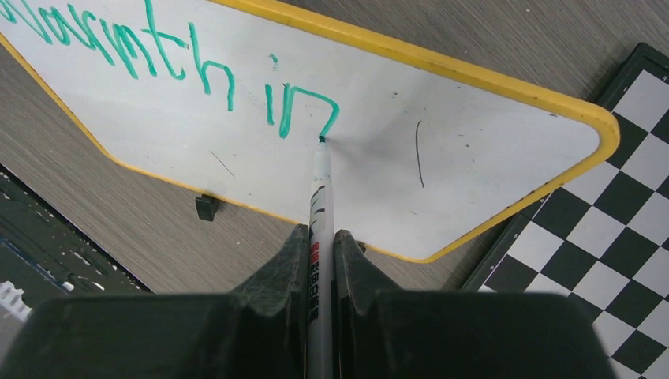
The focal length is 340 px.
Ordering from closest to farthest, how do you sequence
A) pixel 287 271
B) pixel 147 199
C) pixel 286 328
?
pixel 286 328 → pixel 287 271 → pixel 147 199

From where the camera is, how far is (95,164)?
13.06 inches

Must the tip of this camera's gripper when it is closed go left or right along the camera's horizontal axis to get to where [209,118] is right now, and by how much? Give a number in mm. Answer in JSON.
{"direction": "left", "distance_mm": 67}

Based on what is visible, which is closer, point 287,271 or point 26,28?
point 287,271

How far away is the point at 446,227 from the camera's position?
227mm

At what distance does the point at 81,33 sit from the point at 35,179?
0.849ft

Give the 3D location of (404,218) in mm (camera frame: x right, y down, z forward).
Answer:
(51, 17, 233)

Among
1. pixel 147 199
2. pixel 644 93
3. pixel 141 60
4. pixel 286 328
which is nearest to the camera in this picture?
pixel 286 328

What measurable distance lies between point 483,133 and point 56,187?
1.289ft

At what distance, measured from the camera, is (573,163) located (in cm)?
13.9

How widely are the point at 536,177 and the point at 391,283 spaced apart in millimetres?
108

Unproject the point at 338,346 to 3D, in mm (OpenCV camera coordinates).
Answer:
(2, 41, 91)

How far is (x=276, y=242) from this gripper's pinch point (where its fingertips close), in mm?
196

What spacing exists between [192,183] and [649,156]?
38.4 centimetres

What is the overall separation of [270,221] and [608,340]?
337 millimetres

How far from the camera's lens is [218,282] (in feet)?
1.151

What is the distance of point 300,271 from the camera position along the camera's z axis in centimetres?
9.6

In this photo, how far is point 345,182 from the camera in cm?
21.3

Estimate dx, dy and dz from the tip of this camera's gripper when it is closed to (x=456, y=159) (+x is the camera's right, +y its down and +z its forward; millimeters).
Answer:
(63, -34, 12)

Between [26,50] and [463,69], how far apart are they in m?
0.227

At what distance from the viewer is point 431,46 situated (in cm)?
29.0

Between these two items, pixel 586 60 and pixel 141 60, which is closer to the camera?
pixel 141 60

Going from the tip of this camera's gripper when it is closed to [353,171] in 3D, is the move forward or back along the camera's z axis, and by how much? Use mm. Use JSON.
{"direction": "forward", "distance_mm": 50}

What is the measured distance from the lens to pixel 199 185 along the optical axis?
0.965 ft

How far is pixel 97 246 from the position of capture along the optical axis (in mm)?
350

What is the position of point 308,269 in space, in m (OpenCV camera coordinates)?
(-0.007, 0.025, 0.113)
